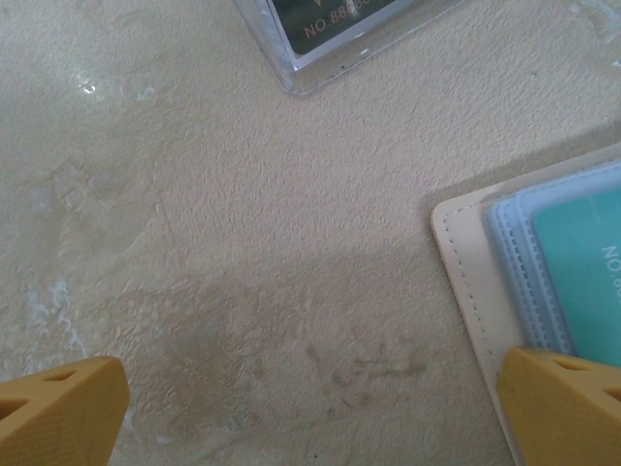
Q1. Estimate the vertical offset, in the gripper frame, from the end-effector axis to the dark VIP card at pixel (311, 21). Measure in centimeters. No need to be exact.
A1. 8 cm up in the wrist view.

Q2. Shift the hand to face the teal card at pixel (578, 230): how much over and up or down, in centimeters? No need to be exact.
A2. 6 cm to the right and 3 cm up, then it's aligned.

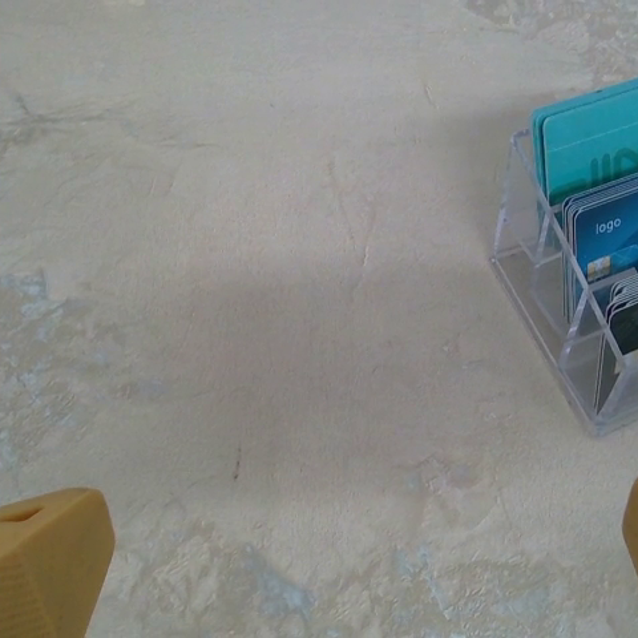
Q3. Estimate the vertical offset, in the gripper frame, from the end-effector axis to the teal credit card at pixel (604, 140). Measure in centimeters. No need to be exact.
A3. 4 cm up in the wrist view.

